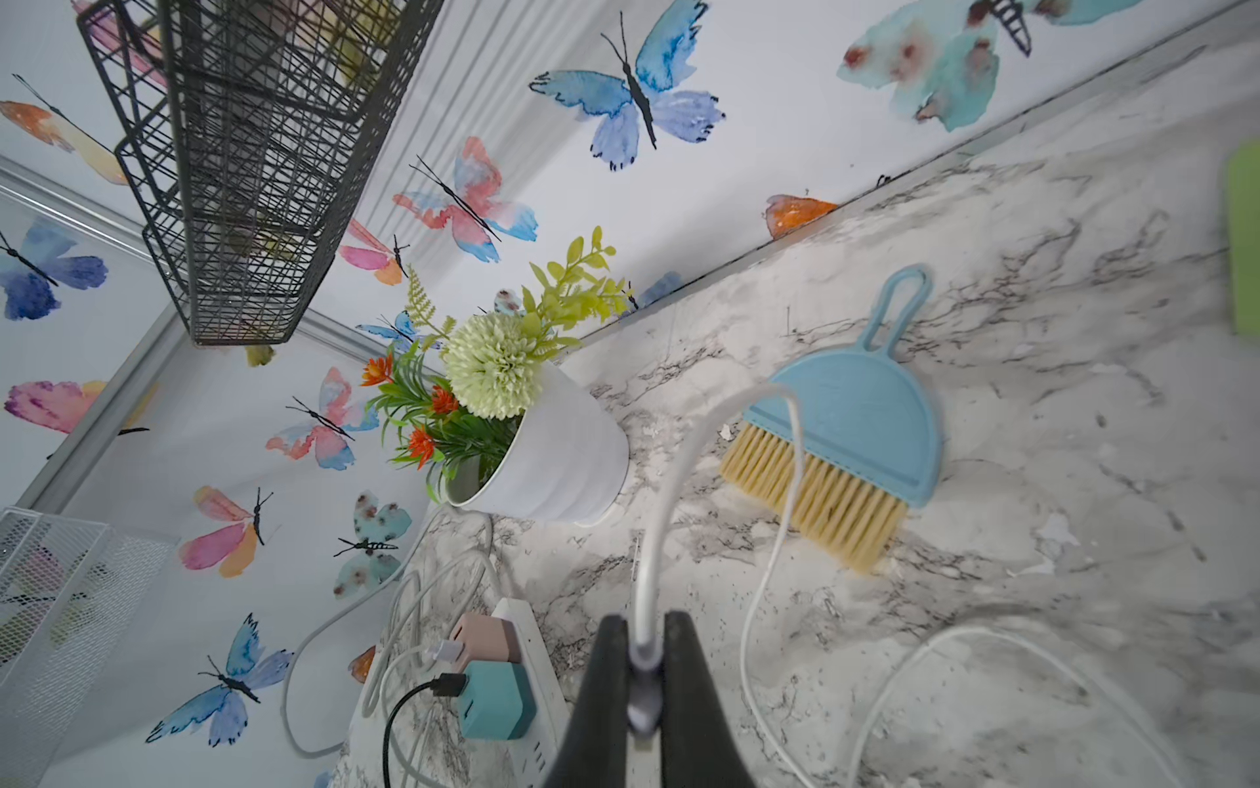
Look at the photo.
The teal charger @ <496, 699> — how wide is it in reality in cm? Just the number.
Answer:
5.1
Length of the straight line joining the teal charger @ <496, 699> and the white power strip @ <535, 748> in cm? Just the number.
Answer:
4.1
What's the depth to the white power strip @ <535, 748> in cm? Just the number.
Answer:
30.1
